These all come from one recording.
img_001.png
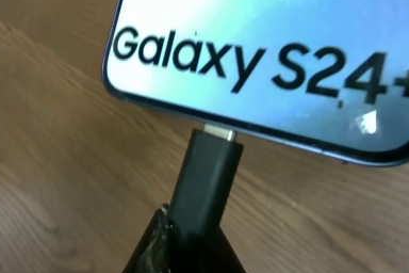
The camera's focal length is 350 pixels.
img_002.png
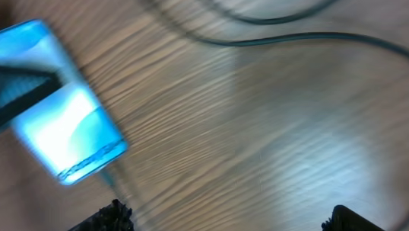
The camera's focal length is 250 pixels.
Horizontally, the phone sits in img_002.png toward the left.
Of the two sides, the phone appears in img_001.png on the right.
